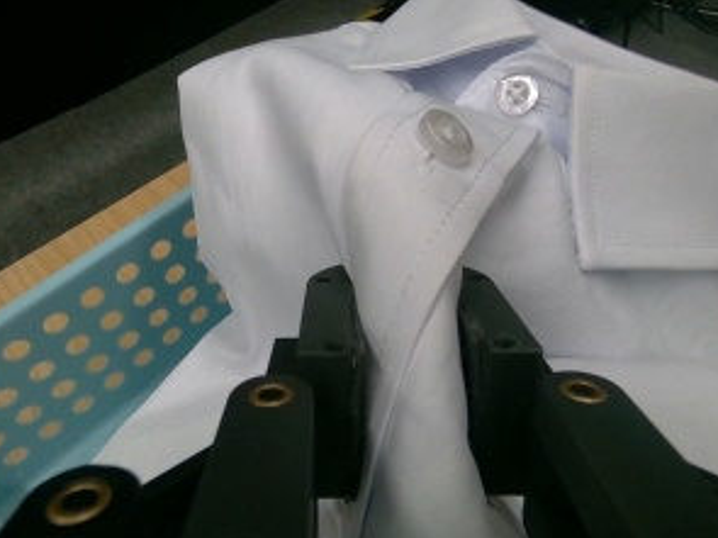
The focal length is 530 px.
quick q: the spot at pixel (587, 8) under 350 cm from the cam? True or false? True
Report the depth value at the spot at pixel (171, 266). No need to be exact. Approximately 21 cm
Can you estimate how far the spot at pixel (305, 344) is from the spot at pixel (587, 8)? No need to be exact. Approximately 167 cm
